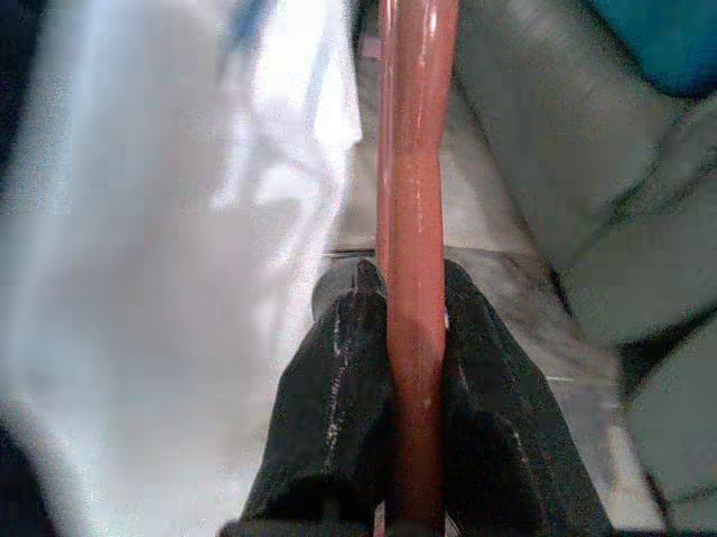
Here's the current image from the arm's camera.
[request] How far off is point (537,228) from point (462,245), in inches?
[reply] They're about 6.0 inches apart.
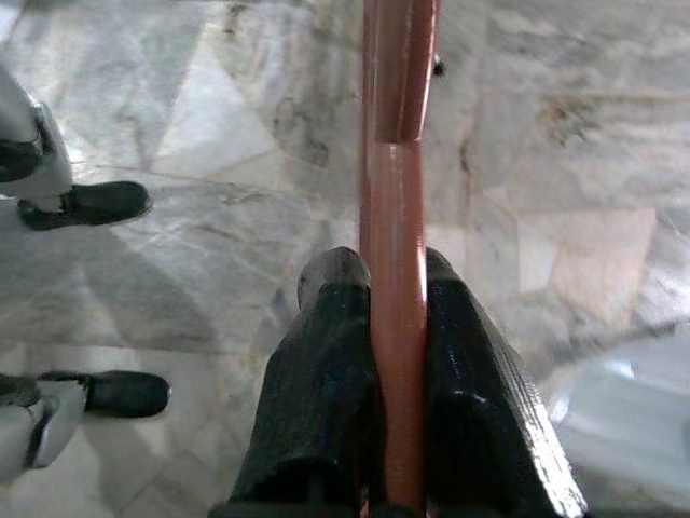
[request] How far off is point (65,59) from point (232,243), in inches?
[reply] They're about 17.5 inches apart.
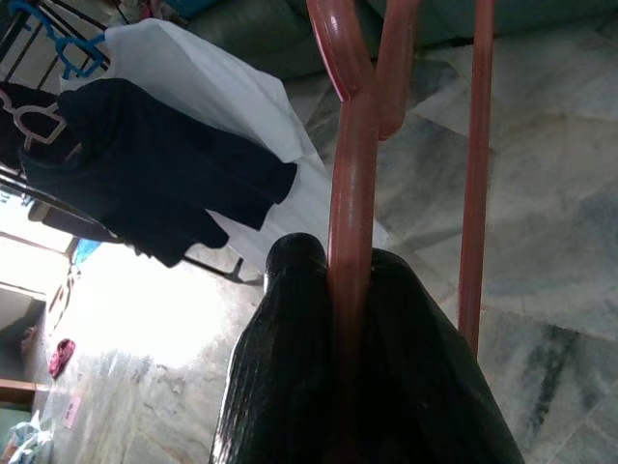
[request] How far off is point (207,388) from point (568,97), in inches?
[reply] They're about 48.2 inches apart.
